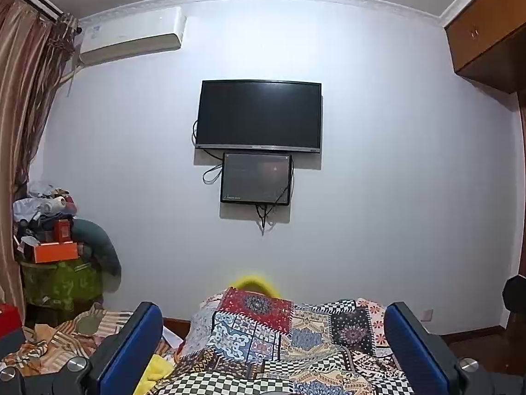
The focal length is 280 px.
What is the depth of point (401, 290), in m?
1.717
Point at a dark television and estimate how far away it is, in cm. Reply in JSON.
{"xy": [260, 115], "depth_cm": 156.2}
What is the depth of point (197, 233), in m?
1.686
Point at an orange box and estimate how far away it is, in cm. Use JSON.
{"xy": [56, 250], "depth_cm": 121.7}
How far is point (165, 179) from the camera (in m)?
1.660
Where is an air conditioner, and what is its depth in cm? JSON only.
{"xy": [132, 37], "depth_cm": 145.2}
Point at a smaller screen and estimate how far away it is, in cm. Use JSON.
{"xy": [256, 178], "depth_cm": 158.5}
